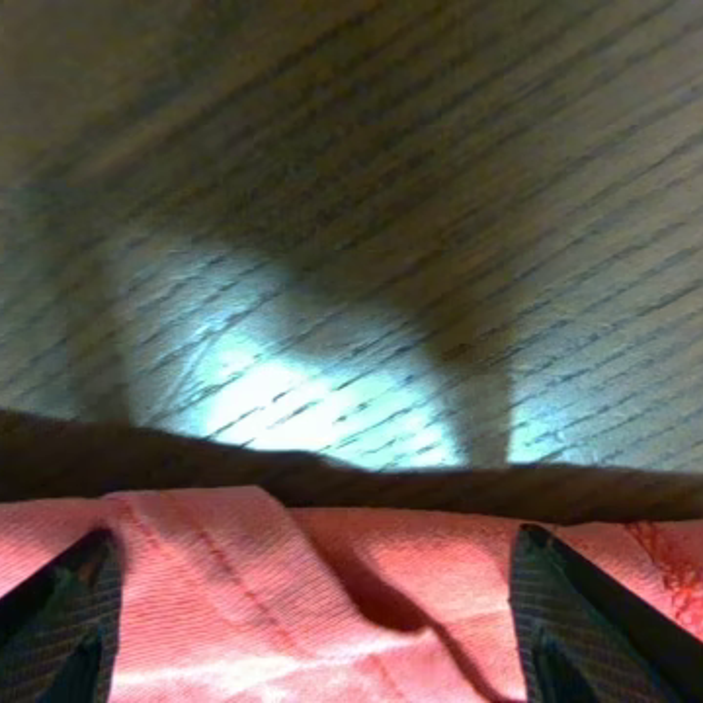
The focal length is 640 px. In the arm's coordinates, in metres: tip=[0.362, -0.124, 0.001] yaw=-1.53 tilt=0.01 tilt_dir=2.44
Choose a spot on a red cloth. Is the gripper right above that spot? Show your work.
Red cloth: pixel (323, 604)
Spot straight below the gripper: (309, 581)
Gap right in the picture ~ 0.002 m
Gap up in the picture ~ -0.004 m
Picture right, in the arm's axes = (cos(yaw), sin(yaw)) = (cos(-1.53), sin(-1.53)) = (0.041, -0.999)
Picture up, in the arm's axes = (-sin(yaw), cos(yaw)) = (0.999, 0.041)
Move = gap right * picture right + gap up * picture up = 0.002 * (0.041, -0.999) + (-0.004) * (0.999, 0.041) = (-0.004, -0.002) m
Target = tip + move = (0.362, -0.124) + (-0.004, -0.002) = (0.358, -0.126) m
Length of the move = sqrt((-0.004)**2 + (-0.002)**2) = 0.004 m
Lined up (within 0.02 m)? 0.004 < 0.02, so yes
